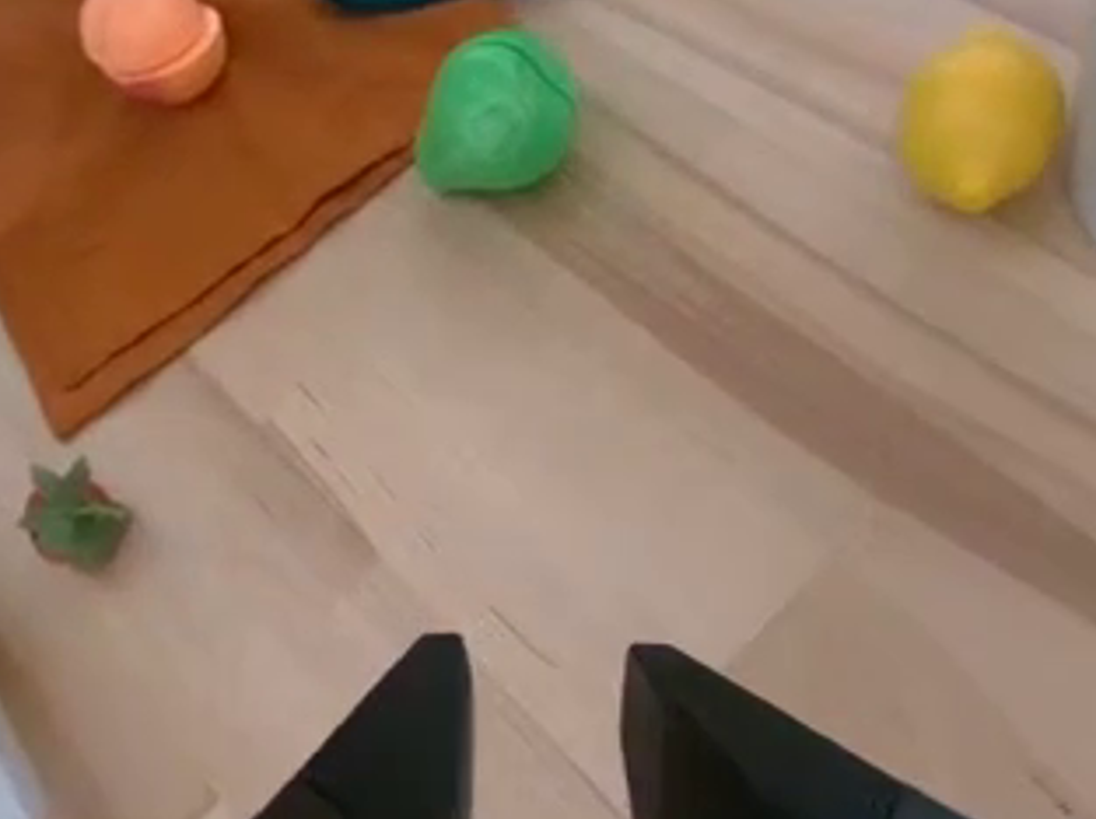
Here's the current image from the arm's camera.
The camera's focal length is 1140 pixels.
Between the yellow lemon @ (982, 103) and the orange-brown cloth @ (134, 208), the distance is 31cm.
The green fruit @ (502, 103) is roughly 5cm across.
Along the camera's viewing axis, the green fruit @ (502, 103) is 36cm out.
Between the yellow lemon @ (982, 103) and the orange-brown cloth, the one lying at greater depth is the orange-brown cloth.
